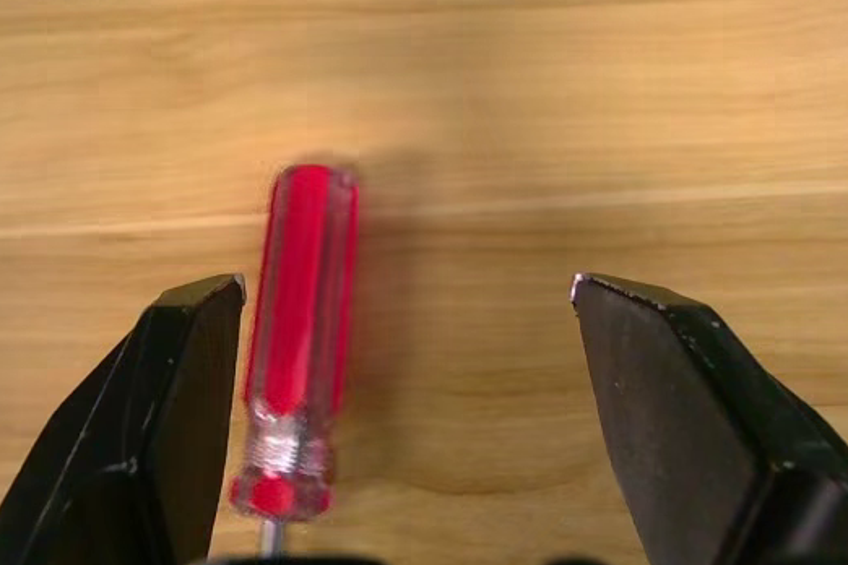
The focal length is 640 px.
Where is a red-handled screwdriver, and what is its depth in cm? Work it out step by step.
Pixel: (296, 369)
Opposite edges: (251, 354), (342, 366)
Apparent size = sqrt((342 - 251)**2 + (366 - 354)**2) = 92 px
Actual size ~ 2.2 cm
Depth = focal length * actual size / apparent size = 640 * 2.2 / 92 = 15.3 cm
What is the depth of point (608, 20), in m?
0.189
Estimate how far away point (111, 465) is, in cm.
6.2
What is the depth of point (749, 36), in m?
0.185
